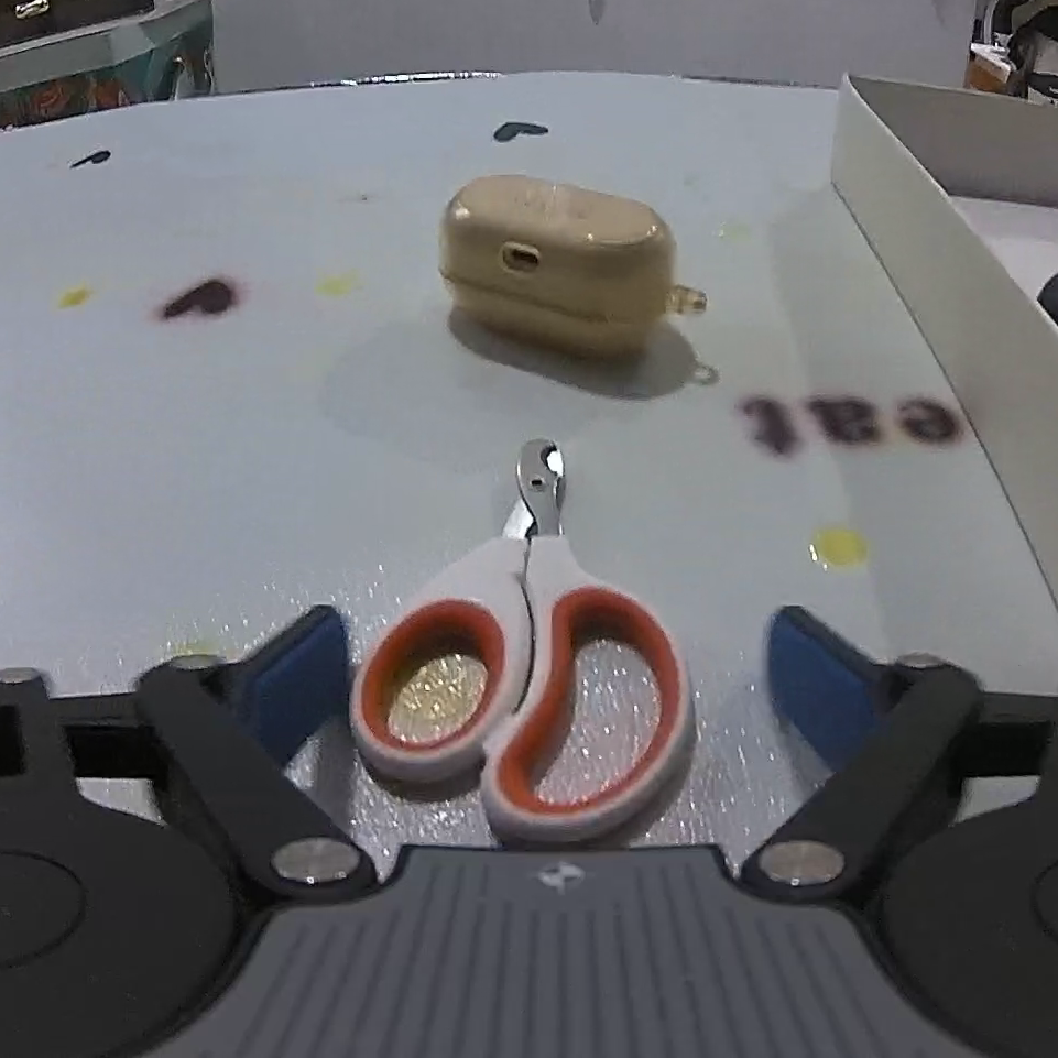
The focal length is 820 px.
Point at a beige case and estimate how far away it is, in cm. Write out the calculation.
Position in the image: (558, 266)
Opposite edges: (438, 239), (671, 294)
Apparent size = sqrt((671 - 438)^2 + (294 - 239)^2) = 239 px
Actual size ≈ 7.1 cm
Distance = focal length * actual size / apparent size = 820 * 7.1 / 239 = 24.4 cm
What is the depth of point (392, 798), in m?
0.136
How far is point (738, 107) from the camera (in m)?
0.438
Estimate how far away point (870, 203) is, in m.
0.297
